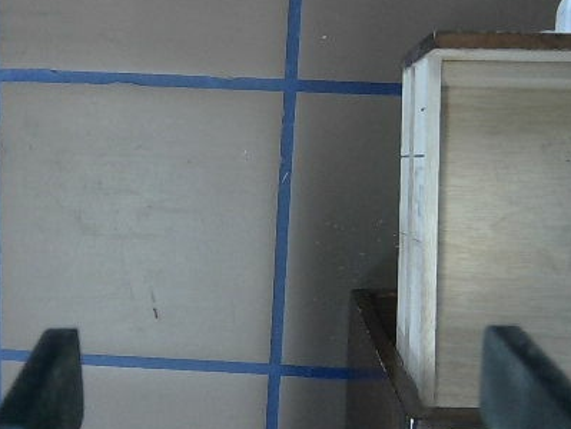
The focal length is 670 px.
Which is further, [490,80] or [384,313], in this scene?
[384,313]

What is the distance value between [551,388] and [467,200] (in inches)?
12.56

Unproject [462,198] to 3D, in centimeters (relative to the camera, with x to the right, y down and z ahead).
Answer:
(11.0, -1.1, 42.8)

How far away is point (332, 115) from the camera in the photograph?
1.725ft

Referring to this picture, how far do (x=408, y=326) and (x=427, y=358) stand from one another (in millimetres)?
28

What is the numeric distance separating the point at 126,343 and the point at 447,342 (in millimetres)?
263

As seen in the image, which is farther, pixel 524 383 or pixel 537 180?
pixel 537 180

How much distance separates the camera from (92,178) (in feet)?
1.732

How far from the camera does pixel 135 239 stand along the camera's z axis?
1.767 ft

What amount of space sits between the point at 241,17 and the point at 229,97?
2.46 inches

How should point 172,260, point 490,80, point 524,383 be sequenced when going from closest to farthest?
point 524,383, point 490,80, point 172,260

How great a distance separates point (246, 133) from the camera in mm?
526

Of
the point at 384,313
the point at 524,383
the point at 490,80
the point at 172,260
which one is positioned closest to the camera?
the point at 524,383

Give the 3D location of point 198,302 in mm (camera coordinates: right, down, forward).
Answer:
(-72, 72, 550)

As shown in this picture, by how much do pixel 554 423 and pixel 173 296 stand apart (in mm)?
455

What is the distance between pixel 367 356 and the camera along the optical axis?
18.30 inches

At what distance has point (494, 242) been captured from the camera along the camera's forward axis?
43.0 centimetres

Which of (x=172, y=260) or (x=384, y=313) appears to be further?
(x=172, y=260)

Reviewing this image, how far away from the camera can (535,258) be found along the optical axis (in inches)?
17.00

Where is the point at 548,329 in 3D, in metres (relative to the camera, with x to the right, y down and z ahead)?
(0.163, 0.071, 0.435)

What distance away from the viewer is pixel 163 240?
0.539 metres

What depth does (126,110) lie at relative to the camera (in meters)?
0.519

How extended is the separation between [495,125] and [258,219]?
0.656ft
